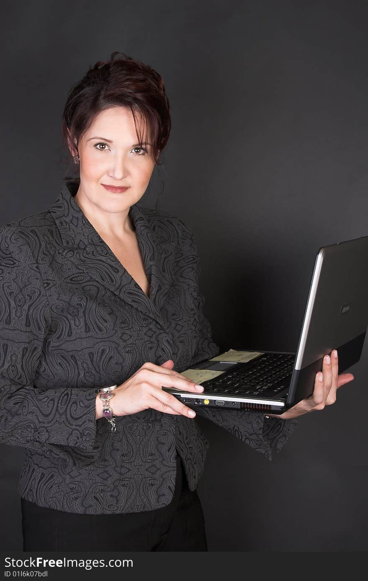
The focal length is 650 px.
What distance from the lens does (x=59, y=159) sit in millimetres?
2588

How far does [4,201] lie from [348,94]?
4.58ft

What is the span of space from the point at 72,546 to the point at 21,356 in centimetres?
51

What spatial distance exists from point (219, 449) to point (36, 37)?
181cm

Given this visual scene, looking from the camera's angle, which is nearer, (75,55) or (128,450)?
(128,450)

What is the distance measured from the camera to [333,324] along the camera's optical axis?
152 cm

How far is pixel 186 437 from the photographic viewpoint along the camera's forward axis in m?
1.77

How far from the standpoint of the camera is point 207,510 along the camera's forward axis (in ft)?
8.99

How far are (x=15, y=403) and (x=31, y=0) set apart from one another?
1.70 m

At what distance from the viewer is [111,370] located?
64.1 inches

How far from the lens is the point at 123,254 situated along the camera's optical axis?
187cm

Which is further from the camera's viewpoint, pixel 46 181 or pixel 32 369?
pixel 46 181

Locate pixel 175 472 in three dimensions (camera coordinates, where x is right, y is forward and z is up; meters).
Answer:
(-0.02, 1.68, -0.47)

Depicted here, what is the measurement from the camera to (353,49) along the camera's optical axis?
7.83 feet

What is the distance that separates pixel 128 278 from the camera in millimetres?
1683

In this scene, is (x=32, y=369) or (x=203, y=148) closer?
(x=32, y=369)

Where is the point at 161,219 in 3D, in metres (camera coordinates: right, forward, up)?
(-0.07, 2.07, 0.23)

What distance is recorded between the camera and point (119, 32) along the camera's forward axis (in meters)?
2.51

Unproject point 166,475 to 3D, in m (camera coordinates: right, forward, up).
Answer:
(-0.05, 1.67, -0.48)

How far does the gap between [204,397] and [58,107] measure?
161 cm

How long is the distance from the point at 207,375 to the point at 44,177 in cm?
133
